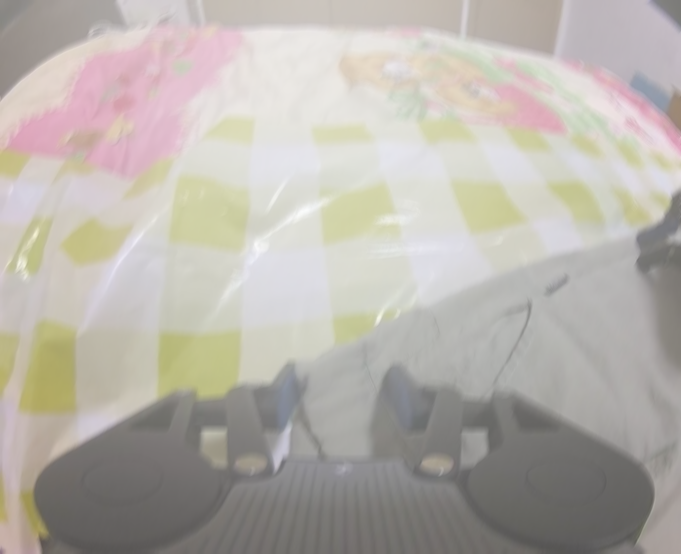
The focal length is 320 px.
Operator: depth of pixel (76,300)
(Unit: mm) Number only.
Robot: 141
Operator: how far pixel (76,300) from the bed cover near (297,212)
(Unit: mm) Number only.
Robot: 166
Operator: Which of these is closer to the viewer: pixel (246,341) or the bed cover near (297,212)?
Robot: pixel (246,341)
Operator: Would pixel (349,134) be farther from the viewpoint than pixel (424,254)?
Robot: yes
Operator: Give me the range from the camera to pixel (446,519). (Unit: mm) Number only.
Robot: 43
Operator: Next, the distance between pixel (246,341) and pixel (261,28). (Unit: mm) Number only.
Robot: 960
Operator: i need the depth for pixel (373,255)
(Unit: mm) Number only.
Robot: 210
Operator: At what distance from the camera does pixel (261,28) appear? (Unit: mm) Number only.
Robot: 666
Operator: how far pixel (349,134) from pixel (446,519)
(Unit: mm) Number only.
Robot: 307
